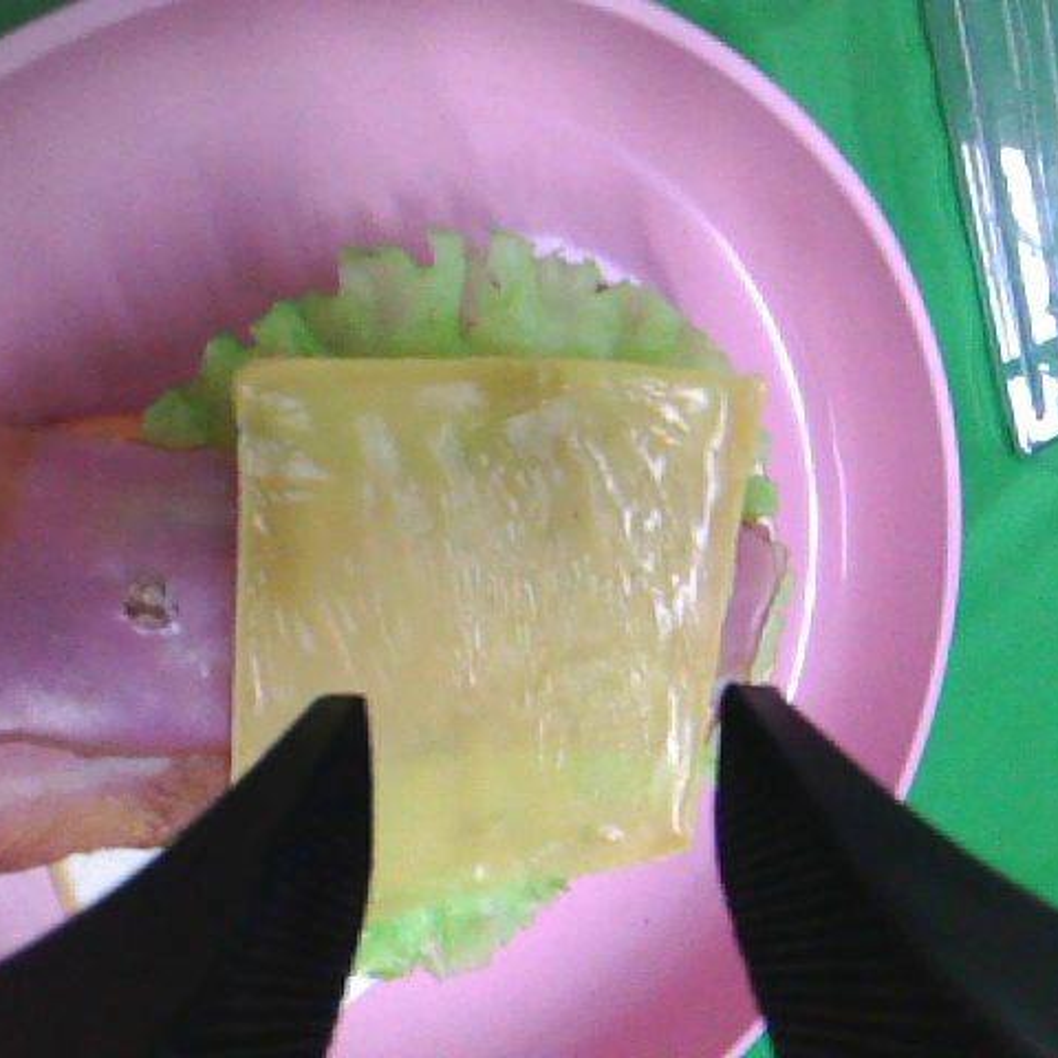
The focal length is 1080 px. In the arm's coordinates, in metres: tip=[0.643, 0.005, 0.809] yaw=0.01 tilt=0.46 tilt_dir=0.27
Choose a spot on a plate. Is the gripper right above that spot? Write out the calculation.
Plate: pixel (98, 197)
Going straight down, the gripper lands at: (403, 629)
Gap right in the image ≈ -0.034 m
Gap up in the image ≈ 0.059 m
Image right, in the arm's axes = (cos(yaw), sin(yaw)) = (cos(0.01), sin(0.01)) = (1.000, 0.010)
Image up, in the arm's axes = (-sin(yaw), cos(yaw)) = (-0.010, 1.000)
Move = gap right · image right + gap up · image up = -0.034 · (1.000, 0.010) + 0.059 · (-0.010, 1.000) = (-0.035, 0.059) m
Target = tip + move = (0.643, 0.005) + (-0.035, 0.059) = (0.608, 0.064) m
Distance to move = √((-0.035)² + 0.059²) = 0.069 m
Lined up (within 0.02 m)? 0.069 ≥ 0.02, so no
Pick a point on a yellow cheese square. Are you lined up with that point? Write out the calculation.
Yellow cheese square: pixel (486, 545)
Going straight down, the gripper lands at: (403, 629)
Gap right in the image ≈ 0.013 m
Gap up in the image ≈ 0.011 m
Image right, in the arm's axes = (cos(yaw), sin(yaw)) = (cos(0.01), sin(0.01)) = (1.000, 0.010)
Image up, in the arm's axes = (-sin(yaw), cos(yaw)) = (-0.010, 1.000)
Move = gap right · image right + gap up · image up = 0.013 · (1.000, 0.010) + 0.011 · (-0.010, 1.000) = (0.013, 0.011) m
Target = tip + move = (0.643, 0.005) + (0.013, 0.011) = (0.656, 0.016) m
Distance to move = √(0.013² + 0.011²) = 0.017 m
Lined up (within 0.02 m)? 0.017 < 0.02, so yes
